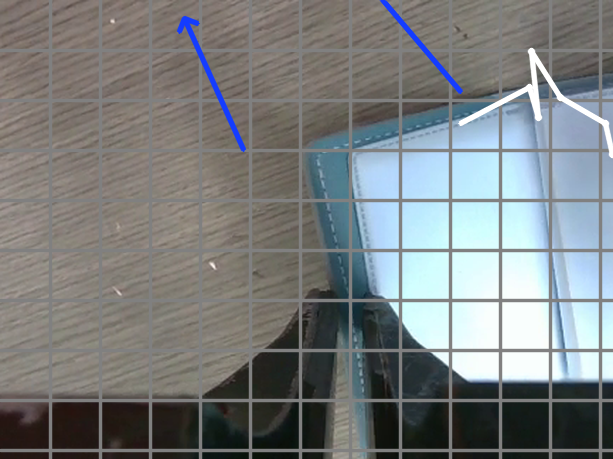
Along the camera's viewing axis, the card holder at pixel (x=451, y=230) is 0.160 m out.
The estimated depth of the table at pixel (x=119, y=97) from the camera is 0.171 m.
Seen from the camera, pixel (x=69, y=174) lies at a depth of 0.181 m.
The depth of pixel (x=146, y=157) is 0.176 m.
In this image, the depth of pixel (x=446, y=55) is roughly 0.155 m.
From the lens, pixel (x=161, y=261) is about 0.186 m away.
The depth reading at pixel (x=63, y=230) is 0.187 m.
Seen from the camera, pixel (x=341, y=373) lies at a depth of 0.190 m.
